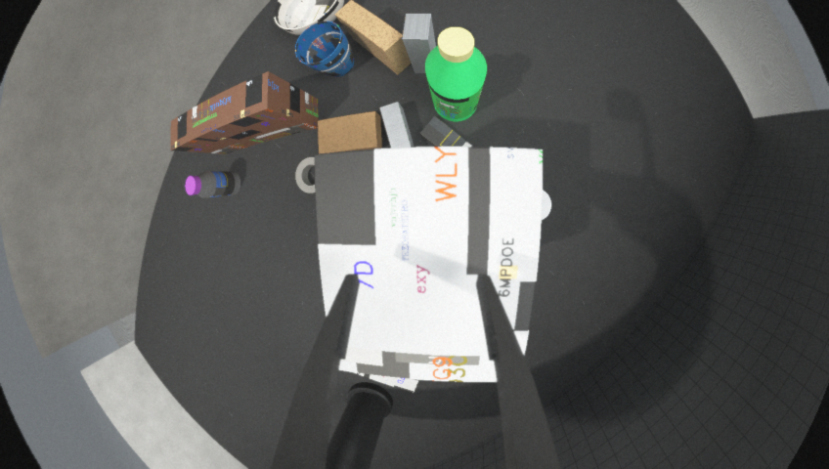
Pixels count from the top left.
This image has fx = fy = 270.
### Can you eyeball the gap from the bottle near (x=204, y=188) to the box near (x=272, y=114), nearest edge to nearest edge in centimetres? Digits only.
3.7

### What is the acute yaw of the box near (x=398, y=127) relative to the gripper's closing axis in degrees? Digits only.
74

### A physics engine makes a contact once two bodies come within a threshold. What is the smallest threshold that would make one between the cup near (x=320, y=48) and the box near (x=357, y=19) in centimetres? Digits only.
1.0

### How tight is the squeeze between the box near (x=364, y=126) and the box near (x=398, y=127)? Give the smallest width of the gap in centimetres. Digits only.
0.9

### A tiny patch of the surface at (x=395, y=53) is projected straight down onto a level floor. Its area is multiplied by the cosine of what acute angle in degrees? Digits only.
90

